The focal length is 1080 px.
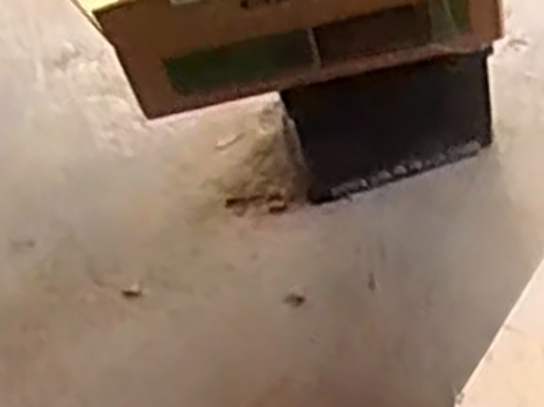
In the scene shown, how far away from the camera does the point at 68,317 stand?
1.230m

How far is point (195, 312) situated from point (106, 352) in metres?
0.103

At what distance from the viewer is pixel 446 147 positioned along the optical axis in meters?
1.218

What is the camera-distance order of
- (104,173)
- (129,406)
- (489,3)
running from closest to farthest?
1. (489,3)
2. (129,406)
3. (104,173)

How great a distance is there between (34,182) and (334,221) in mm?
381

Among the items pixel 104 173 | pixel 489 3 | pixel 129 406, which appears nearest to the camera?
pixel 489 3

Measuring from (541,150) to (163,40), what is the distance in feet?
1.476

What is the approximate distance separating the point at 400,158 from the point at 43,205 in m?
0.432

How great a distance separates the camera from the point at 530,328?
600 mm

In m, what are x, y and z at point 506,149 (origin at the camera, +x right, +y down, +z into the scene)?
(0.266, -0.062, 1.206)

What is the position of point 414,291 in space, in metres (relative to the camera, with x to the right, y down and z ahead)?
(0.154, 0.096, 1.159)

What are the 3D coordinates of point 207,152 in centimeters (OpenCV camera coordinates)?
(-7.5, -6.1, 129.6)

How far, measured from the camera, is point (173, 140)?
1.336 metres

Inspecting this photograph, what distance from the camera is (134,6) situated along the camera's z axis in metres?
1.003

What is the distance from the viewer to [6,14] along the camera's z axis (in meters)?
1.540

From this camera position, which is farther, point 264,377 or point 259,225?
point 259,225

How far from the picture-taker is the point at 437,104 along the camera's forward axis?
1.197m

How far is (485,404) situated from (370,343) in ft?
1.827

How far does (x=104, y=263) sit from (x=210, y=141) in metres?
0.189

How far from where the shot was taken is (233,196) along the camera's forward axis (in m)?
1.270

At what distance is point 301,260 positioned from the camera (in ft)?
3.932

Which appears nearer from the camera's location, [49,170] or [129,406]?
[129,406]
